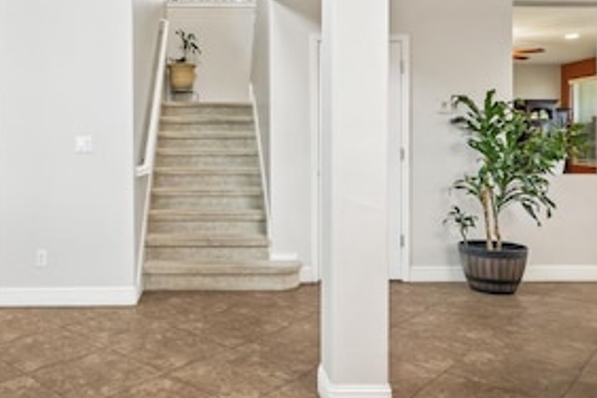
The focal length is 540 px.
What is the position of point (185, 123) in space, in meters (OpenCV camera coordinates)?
(-1.22, -0.81, 5.56)

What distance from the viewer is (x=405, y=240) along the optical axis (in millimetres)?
5005

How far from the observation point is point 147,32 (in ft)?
14.9

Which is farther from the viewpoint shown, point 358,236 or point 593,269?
point 593,269

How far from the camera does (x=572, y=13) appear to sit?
705 cm

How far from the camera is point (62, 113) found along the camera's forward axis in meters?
3.74

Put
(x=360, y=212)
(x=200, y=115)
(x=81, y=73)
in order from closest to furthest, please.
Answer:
(x=360, y=212)
(x=81, y=73)
(x=200, y=115)

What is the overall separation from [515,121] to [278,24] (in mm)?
2100

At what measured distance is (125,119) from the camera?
3832 mm

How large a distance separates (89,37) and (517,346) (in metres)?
3.47

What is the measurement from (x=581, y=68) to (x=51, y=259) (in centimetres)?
1078

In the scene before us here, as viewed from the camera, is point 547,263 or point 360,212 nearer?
point 360,212

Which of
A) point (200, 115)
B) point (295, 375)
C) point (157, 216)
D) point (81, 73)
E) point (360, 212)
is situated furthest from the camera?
point (200, 115)

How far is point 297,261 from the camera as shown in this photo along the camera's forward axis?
4662 mm

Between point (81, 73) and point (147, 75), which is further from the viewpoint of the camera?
point (147, 75)

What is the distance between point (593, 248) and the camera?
5.32 m

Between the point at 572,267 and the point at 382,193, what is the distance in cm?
347

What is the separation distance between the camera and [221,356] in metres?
3.13

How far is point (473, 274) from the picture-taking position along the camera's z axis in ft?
15.7

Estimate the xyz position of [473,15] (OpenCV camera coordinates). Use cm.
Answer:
(148, -163, 492)

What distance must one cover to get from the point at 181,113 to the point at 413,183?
2448mm

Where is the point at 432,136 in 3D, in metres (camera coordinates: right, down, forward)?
(1.13, -0.58, 5.00)

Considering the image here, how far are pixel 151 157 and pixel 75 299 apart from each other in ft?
4.23
